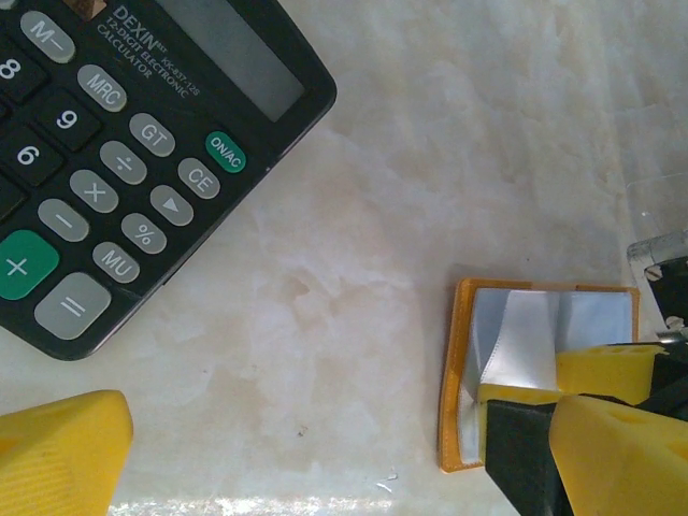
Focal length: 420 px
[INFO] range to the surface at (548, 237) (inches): 10.3
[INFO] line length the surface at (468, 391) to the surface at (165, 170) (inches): 7.2
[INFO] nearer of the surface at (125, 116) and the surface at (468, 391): surface at (125, 116)
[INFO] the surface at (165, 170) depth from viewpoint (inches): 6.0
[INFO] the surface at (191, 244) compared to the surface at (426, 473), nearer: surface at (191, 244)
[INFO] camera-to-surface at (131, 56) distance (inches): 5.7
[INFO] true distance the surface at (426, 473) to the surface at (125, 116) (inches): 8.5
